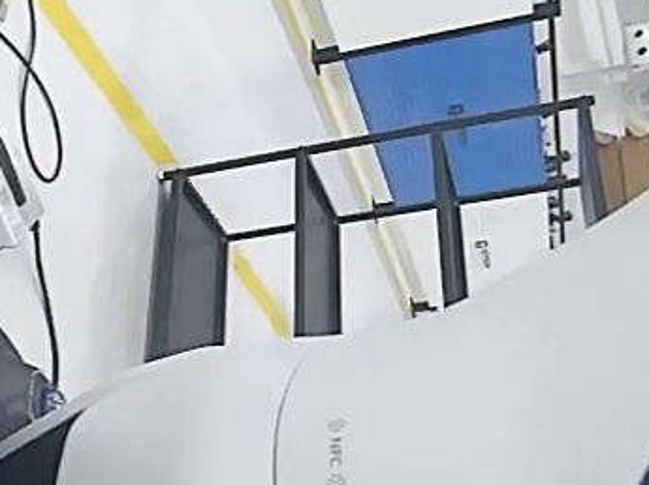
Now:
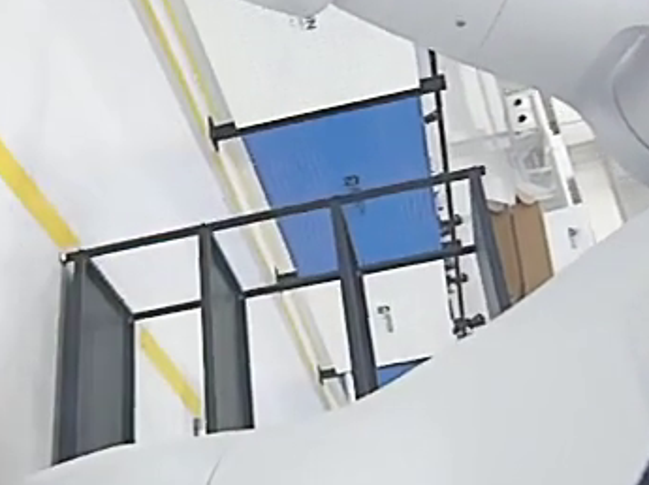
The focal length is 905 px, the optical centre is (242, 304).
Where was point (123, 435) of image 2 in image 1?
[211, 341]
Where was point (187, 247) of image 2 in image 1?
[283, 169]
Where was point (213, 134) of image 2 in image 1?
[316, 58]
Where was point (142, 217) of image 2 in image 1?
[240, 138]
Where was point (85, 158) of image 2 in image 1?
[187, 78]
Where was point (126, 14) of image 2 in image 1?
out of view
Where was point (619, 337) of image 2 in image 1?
out of view
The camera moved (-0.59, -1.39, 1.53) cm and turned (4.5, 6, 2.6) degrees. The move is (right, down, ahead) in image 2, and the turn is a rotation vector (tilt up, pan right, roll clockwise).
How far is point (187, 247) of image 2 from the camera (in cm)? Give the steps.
Same point in image 1: (283, 169)
Lens distortion: small
With the camera's turn undone = (283, 169) rotated by (-4.5, -6, -2.6) degrees = (184, 241)
Parallax in y = 241 - 247 = -6 px, too small to triangulate
Depth by eye ≈ 326.1 cm
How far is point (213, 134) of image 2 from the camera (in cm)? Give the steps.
Same point in image 1: (316, 58)
Lens distortion: small
With the camera's turn undone = (316, 58) rotated by (-4.5, -6, -2.6) degrees = (211, 133)
Parallax in x = 211 - 213 = -2 px, too small to triangulate
Depth by eye ≈ 432.6 cm
